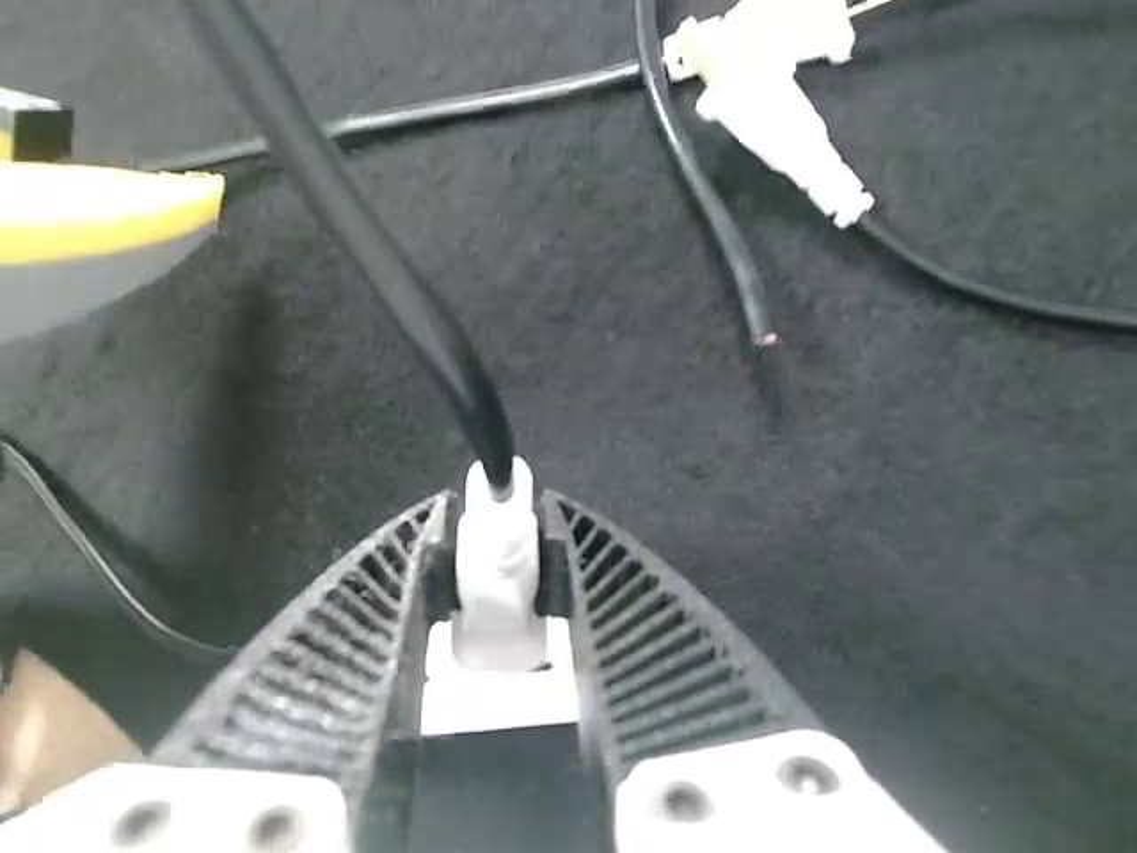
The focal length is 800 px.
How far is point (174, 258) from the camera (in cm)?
15.8
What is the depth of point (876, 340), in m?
0.157
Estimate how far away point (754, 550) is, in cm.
15.2
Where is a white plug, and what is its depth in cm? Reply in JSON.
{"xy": [500, 629], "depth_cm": 12.1}
